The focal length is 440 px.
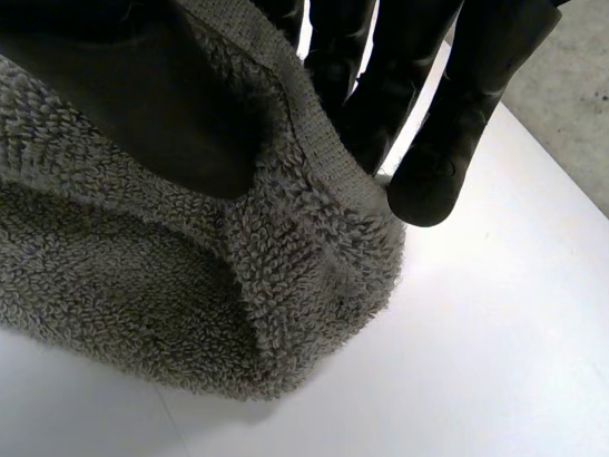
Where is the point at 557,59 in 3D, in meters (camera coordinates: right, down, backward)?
(0.291, -0.195, -0.517)

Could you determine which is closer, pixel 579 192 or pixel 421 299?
pixel 421 299

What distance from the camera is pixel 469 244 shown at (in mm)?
387

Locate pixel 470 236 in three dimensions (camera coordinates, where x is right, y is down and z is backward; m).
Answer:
(0.145, 0.007, -0.393)

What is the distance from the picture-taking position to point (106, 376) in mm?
212

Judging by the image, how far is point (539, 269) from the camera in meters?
0.41

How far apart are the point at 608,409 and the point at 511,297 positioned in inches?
4.25

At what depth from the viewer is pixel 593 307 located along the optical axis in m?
0.41

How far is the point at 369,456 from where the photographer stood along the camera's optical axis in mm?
255

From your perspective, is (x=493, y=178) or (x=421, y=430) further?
(x=493, y=178)

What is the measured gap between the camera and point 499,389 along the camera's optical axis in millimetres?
321

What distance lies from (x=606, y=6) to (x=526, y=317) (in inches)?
13.98

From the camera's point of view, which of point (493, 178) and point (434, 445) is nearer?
point (434, 445)

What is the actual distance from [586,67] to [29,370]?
592mm

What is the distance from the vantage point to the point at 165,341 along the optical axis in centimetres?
20.3

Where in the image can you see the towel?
(153, 255)

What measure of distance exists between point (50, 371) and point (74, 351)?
20 millimetres

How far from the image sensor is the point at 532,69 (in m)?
0.54
